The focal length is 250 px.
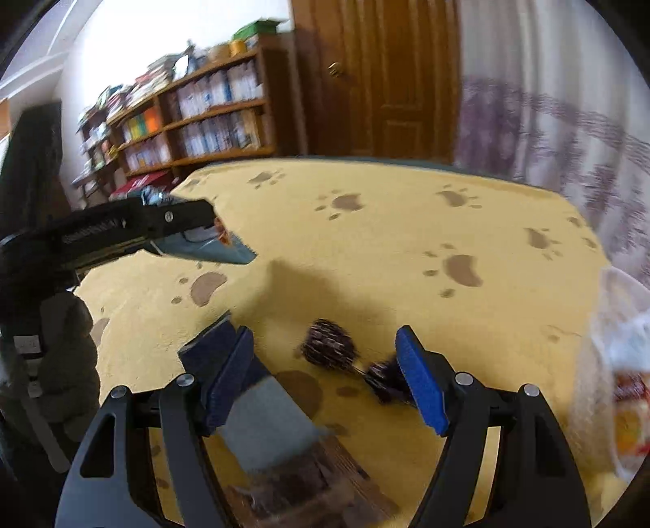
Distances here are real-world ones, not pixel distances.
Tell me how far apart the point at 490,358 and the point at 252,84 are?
1.34 m

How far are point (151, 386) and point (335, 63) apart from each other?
135.9 centimetres

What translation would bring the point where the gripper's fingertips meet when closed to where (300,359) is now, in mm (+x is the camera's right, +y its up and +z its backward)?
(-17, -30, -41)

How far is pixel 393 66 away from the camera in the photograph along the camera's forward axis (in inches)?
33.85

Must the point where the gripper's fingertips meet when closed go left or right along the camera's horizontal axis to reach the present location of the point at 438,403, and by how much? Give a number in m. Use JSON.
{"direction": "right", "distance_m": 0.037}

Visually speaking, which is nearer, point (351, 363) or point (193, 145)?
point (351, 363)

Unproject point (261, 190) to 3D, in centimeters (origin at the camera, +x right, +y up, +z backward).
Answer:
(-9.5, 11.9, -36.9)

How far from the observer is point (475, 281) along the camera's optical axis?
20.1cm

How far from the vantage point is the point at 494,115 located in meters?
0.58

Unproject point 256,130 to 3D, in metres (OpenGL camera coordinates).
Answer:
(-0.329, 0.687, -1.096)

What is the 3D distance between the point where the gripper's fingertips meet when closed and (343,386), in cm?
5.1

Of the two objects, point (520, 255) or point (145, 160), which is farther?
point (145, 160)

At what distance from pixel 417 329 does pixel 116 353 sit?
0.928 feet

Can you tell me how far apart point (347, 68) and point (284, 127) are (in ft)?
1.48

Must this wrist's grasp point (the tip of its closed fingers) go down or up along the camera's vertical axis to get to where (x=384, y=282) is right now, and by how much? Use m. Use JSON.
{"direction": "up", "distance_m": 0.022}

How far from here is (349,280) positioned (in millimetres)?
220

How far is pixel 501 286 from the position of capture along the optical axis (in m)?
0.19

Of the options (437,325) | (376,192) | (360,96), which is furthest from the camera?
(360,96)

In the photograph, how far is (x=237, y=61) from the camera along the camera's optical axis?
2.739ft

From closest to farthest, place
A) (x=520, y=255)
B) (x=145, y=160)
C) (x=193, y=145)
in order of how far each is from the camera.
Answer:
(x=520, y=255), (x=193, y=145), (x=145, y=160)

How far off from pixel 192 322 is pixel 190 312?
0.01 m

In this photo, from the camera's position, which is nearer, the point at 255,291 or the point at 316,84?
the point at 255,291

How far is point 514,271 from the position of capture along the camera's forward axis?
20.1cm

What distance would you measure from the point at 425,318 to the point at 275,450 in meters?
0.14

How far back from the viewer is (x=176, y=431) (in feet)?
0.16

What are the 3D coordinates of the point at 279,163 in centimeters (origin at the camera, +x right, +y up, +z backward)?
(-8.2, 19.9, -44.7)

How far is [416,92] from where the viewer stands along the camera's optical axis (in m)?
0.91
